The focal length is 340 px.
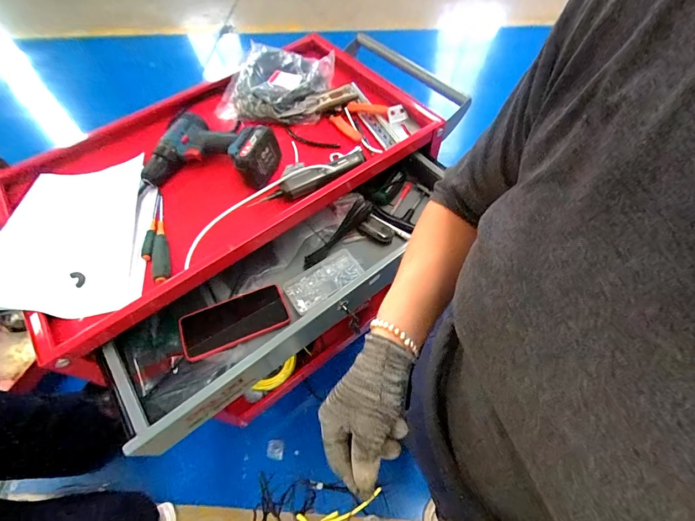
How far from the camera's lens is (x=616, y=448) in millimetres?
141

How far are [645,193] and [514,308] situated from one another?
0.248 ft

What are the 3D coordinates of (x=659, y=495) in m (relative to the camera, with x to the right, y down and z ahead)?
(0.116, 0.087, 0.128)

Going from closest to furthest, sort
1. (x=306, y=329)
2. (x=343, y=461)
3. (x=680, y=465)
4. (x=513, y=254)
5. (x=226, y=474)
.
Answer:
(x=680, y=465) → (x=513, y=254) → (x=343, y=461) → (x=306, y=329) → (x=226, y=474)

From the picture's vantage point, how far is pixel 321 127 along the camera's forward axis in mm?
702

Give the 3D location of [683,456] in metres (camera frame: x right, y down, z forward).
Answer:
(0.122, 0.071, 0.125)

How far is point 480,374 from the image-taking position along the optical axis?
8.11 inches

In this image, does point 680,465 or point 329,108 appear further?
point 329,108

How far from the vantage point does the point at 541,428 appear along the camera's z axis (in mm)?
165

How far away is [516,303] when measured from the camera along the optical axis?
0.602ft

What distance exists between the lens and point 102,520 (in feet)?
2.825

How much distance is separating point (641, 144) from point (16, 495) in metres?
1.730

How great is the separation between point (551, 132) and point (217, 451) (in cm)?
134.7

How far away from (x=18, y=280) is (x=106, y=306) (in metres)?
0.167

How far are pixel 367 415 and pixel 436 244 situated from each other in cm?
17.4

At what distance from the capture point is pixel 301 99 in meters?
0.702

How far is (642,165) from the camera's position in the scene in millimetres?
151

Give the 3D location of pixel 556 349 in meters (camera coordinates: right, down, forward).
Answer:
(0.101, 0.043, 0.167)

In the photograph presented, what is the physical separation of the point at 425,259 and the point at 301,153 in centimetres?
41.2

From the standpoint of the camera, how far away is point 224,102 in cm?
72.2

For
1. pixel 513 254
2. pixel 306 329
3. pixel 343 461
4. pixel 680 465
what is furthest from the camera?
pixel 306 329

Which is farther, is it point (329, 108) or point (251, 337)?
point (329, 108)

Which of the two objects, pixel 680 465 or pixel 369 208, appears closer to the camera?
pixel 680 465
